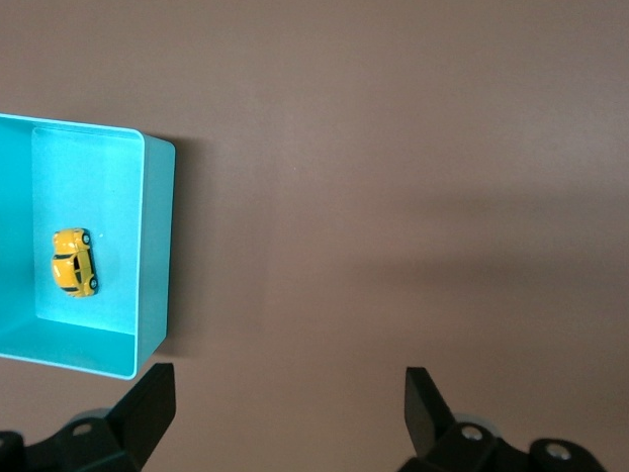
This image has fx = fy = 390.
**Question:** Tell me the distance from the viewpoint to the surface at column 54, row 98.
**Answer:** The depth is 55.9 cm.

**Question:** Can the camera see the bin right now? Reply YES or NO.
**Answer:** YES

**Question:** Is the surface at column 515, row 44 out past 70 cm from the camera? Reply YES or NO.
**Answer:** NO

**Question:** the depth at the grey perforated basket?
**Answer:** I can't spot any grey perforated basket.

